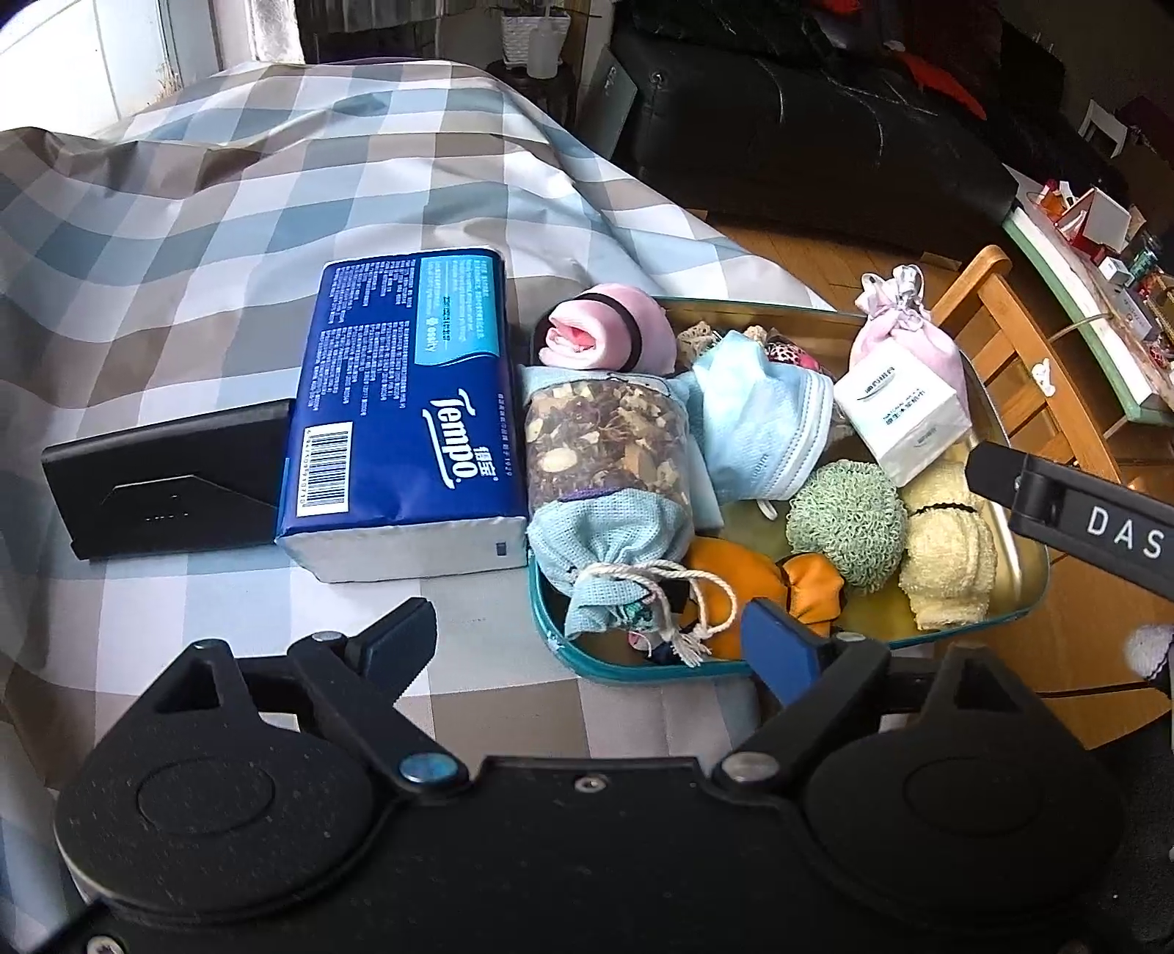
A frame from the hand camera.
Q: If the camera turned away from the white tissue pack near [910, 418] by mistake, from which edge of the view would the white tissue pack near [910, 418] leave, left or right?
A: Right
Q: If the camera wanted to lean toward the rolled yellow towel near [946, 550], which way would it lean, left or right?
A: Right
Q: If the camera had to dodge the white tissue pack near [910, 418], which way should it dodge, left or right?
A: Left
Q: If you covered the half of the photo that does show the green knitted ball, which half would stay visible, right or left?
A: Left
